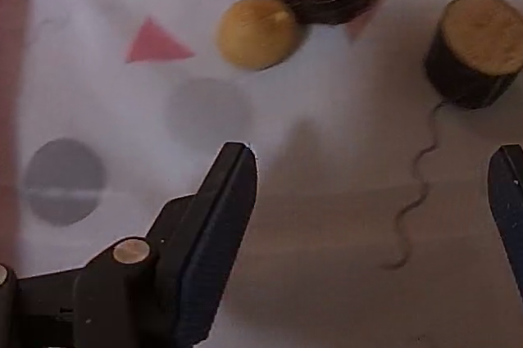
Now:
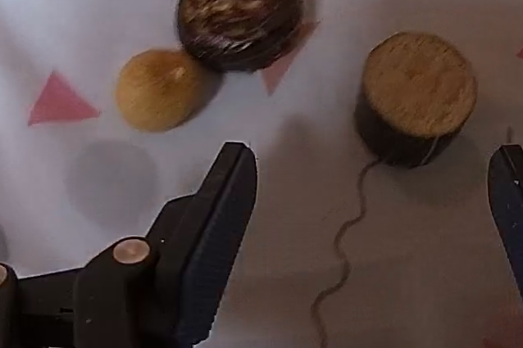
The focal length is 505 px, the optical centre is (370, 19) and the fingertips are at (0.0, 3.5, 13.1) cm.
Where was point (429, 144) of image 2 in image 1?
[494, 83]
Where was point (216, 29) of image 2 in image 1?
out of view
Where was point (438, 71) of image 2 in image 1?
[500, 25]
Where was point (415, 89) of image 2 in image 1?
[483, 37]
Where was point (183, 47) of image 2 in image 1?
out of view
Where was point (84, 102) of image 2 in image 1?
[180, 45]
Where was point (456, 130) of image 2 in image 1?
[516, 72]
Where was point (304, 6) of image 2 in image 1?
out of view
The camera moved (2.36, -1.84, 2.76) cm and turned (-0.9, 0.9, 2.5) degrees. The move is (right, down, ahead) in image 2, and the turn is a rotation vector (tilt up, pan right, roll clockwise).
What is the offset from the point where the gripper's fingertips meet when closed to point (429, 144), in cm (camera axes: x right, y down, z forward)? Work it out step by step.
In image 1: (494, 83)
Lens distortion: small
Without the rotation = (494, 83) rotated by (0.9, -0.9, -2.5) degrees = (488, 69)
Disparity in y = 69 - 144 = -75 px
Pixels from centre = 69 - 19 = 50 px
Depth = (focal length * move down - pixels from centre * move ahead) / disparity = (505 * (-1.84) - 50 * 2.76) / (-75) = (-929.2 - 138) / (-75) = -1067.2 / (-75) = 14.2 cm
Right of the camera ~ 1.7 cm
Down from the camera ~ 3.7 cm
Offset = (right, down, depth) - fingertips = (1.7, 3.7, 14.2) - (0.0, 3.5, 13.1) = (1.7, 0.2, 1.1) cm
Between the fingers? maybe
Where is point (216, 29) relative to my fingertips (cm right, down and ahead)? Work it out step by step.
In image 1: out of view, so can't triangulate
Estimated depth ~ 15.5 cm
Right of the camera ~ -4.9 cm
Down from the camera ~ 0.3 cm
Offset = (right, down, depth) - fingertips = (-4.9, 0.3, 15.5) - (0.0, 3.5, 13.1) = (-4.9, -3.2, 2.4) cm
Between the fingers? no
